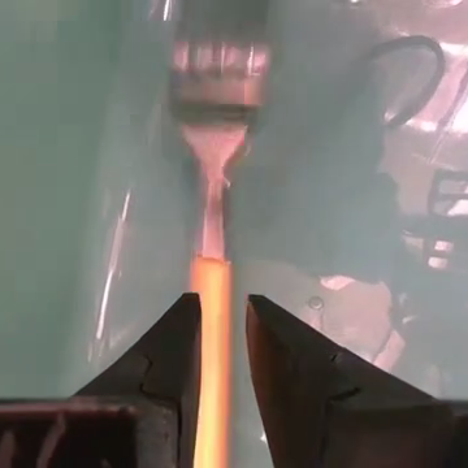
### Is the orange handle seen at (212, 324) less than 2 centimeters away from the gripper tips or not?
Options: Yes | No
Yes

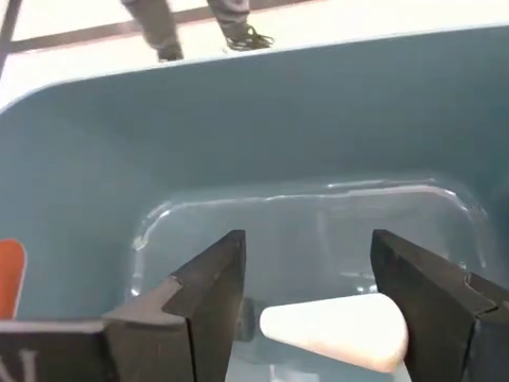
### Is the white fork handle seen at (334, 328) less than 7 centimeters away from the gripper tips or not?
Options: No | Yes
Yes

